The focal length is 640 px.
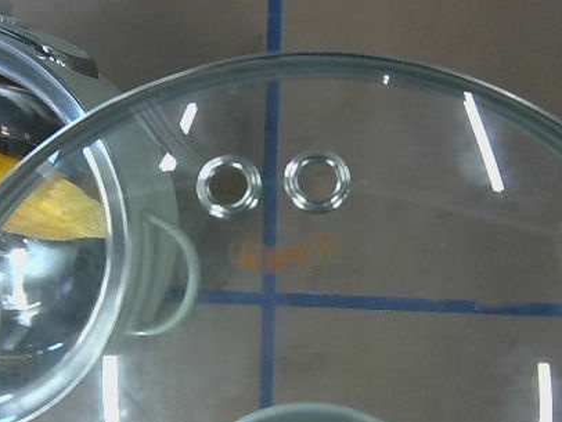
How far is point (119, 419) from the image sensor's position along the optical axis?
25.6cm

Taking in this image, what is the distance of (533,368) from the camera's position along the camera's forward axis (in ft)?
1.463

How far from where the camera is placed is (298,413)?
153 millimetres

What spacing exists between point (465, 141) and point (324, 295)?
0.244 meters

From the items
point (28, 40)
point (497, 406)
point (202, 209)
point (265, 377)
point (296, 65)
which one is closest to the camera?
point (296, 65)

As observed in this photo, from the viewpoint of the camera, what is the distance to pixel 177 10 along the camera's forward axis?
1.553ft

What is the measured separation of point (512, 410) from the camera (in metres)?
0.438

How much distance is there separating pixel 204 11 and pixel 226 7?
0.016 meters

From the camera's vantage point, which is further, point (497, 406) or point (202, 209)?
point (497, 406)

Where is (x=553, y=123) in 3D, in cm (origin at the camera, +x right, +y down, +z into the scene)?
(8.1, -2.6, 19.5)

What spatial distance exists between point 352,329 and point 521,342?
4.87 inches

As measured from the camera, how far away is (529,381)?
0.444 meters

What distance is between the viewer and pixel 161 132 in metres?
0.207

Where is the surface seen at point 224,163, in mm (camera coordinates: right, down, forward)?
(-19, -16, 223)

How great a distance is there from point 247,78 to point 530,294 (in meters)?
0.344

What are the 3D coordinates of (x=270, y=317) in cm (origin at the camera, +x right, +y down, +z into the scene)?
(-0.7, 6.8, 40.5)

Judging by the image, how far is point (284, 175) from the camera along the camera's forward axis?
23.4 cm

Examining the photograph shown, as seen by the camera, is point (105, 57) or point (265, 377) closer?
point (265, 377)

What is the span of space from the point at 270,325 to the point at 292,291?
36 mm

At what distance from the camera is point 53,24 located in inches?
18.83

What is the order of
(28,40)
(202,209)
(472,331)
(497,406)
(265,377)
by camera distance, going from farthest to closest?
(472,331)
(497,406)
(265,377)
(28,40)
(202,209)

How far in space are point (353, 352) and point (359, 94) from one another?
0.270 m
